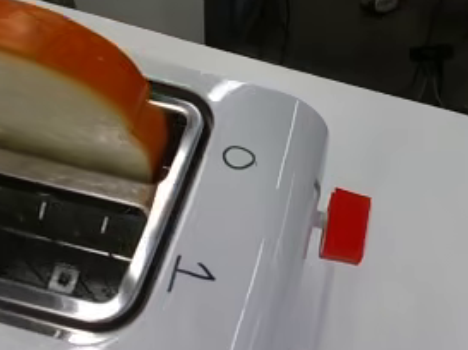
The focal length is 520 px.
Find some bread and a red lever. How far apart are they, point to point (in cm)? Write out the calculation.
Bread: pixel (103, 115), depth ~ 19.0 cm
Red lever: pixel (343, 237), depth ~ 23.8 cm
Offset in the image plane ~ 10.8 cm
Depth offset = 23.8 - 19.0 = 4.8 cm
Total distance = sqrt(offset in the image plane**2 + depth offset**2) = sqrt(10.8**2 + 4.8**2) = 11.8 cm
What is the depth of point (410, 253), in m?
0.45
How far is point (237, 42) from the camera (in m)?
1.55
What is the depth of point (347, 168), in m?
0.49
